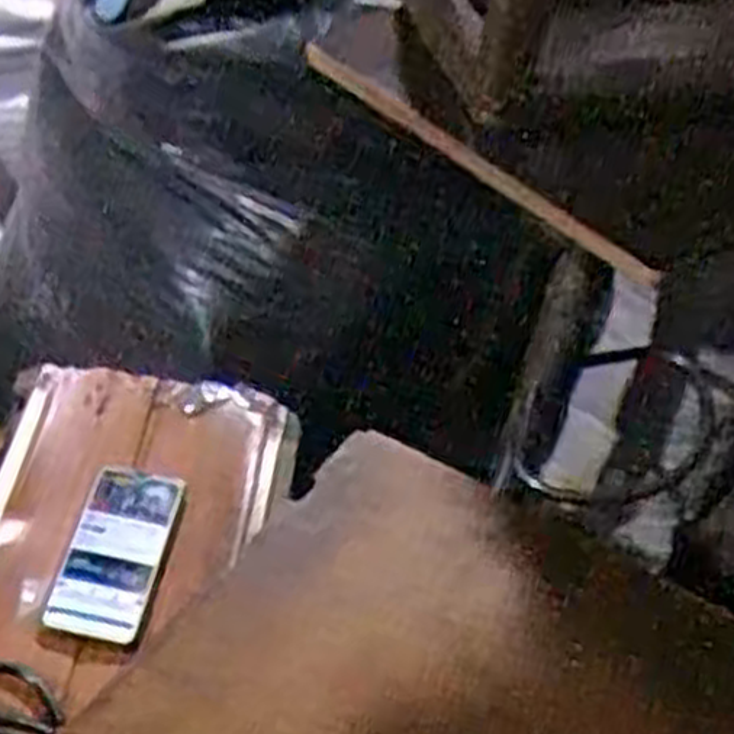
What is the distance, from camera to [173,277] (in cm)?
130.4

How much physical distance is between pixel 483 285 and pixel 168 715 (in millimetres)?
683

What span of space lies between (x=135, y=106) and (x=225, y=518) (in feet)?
1.75

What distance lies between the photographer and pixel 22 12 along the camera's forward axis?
66.28 inches

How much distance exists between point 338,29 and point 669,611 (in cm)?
62.9

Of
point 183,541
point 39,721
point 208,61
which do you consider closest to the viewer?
point 39,721

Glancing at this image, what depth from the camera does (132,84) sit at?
1218 millimetres

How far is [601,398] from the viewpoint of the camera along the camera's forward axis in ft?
5.17

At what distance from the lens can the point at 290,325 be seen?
1293 millimetres

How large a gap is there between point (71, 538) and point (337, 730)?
14.18 inches

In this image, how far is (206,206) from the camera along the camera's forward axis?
1.24 meters

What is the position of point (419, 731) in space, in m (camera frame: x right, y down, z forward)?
(0.027, 0.191, 0.598)

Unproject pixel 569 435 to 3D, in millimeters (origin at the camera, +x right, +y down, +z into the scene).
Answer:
(281, 101, 1665)

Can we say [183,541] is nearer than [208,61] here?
Yes

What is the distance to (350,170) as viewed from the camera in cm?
112.4

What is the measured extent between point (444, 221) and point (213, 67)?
27.1cm

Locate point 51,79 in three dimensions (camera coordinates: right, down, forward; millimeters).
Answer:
(-372, -335, 1372)

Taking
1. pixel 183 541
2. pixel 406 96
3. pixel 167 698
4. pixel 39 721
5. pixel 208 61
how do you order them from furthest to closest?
1. pixel 208 61
2. pixel 406 96
3. pixel 183 541
4. pixel 39 721
5. pixel 167 698

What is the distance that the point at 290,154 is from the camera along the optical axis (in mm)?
1150

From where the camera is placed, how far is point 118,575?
85.9cm

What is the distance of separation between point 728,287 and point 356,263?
39.5cm

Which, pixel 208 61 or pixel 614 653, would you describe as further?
pixel 208 61
